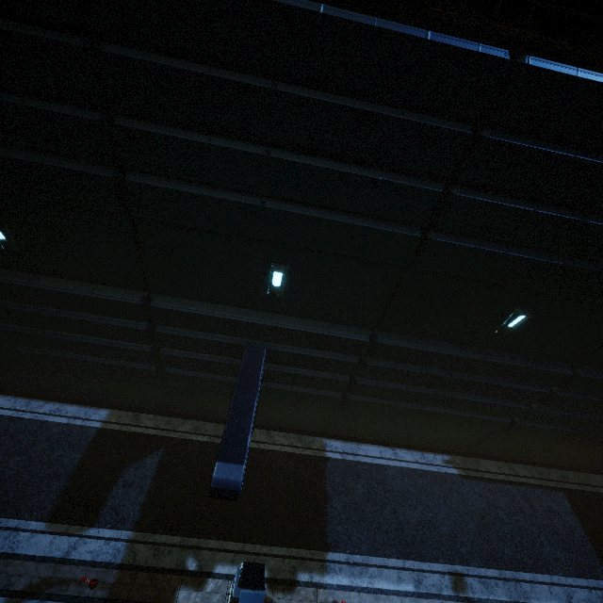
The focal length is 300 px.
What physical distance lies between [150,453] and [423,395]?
30.9 feet

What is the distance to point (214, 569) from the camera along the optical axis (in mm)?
8523

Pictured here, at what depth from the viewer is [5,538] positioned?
324 inches

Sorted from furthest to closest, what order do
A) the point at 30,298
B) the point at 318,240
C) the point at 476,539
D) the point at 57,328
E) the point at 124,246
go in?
the point at 476,539 > the point at 57,328 > the point at 30,298 > the point at 124,246 > the point at 318,240

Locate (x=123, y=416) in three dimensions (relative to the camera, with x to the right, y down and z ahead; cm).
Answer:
(-657, 427, 1115)

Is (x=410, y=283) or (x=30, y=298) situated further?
(x=30, y=298)

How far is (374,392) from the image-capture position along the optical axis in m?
9.62

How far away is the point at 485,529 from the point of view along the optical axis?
10.5 metres

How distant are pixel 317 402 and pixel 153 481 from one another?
5.92 metres

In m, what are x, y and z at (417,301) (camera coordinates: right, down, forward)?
(2.86, 0.01, 7.40)

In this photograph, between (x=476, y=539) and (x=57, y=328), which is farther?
(x=476, y=539)

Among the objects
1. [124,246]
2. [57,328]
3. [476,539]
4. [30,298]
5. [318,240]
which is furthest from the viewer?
[476,539]

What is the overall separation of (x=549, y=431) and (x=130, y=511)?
14156mm

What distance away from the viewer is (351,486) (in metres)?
10.8

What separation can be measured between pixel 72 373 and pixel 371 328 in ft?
32.7

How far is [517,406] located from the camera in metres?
9.76

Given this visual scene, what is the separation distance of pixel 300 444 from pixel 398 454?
3944mm

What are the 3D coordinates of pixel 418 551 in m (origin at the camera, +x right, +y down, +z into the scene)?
(3.77, 8.03, 9.68)

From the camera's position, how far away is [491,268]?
21.1 feet

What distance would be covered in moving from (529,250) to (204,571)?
1162cm

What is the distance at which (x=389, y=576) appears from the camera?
9.09 metres

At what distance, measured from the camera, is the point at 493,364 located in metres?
8.45

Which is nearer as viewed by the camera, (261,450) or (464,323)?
(464,323)
